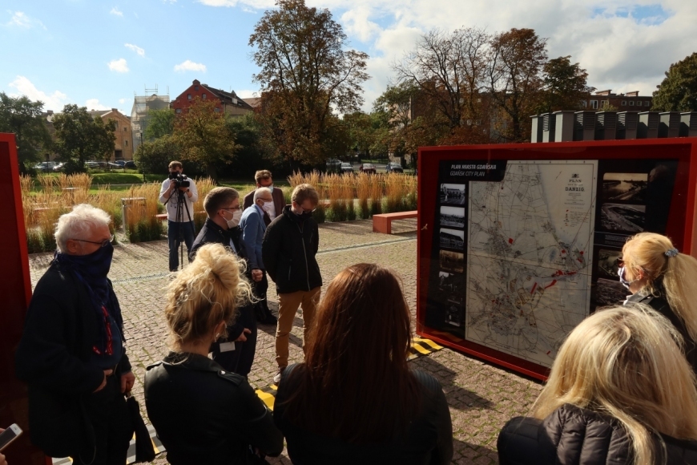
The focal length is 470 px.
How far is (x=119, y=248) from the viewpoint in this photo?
11.6 meters

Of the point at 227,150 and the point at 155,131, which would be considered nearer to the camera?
the point at 227,150

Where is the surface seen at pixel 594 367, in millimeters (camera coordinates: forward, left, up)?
(1457, -761, -417)

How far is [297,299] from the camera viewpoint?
179 inches

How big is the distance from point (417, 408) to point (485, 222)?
11.3 ft

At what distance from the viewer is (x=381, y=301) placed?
5.28 feet

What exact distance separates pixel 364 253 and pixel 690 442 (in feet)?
32.1

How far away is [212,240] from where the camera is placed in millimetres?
3881

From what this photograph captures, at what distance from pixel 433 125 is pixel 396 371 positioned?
31.9 m

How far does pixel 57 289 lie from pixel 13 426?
64cm

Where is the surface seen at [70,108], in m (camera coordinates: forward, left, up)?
(48.62, 28.70, 12.76)

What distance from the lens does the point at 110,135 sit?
5156 centimetres

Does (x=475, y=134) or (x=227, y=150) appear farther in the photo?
(x=227, y=150)

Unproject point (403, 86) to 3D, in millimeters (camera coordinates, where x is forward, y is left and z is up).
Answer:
(32406, -3771, 9991)

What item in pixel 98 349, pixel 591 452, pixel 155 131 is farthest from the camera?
pixel 155 131

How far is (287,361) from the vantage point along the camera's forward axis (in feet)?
15.4

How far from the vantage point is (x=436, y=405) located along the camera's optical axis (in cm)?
162

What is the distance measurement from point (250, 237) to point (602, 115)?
12.7 ft

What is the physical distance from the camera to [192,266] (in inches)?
89.4

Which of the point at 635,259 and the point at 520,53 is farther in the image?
the point at 520,53

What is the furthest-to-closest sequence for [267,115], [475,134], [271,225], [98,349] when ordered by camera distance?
[267,115]
[475,134]
[271,225]
[98,349]

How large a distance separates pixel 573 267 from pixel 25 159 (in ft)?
164

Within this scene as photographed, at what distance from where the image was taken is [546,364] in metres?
4.39
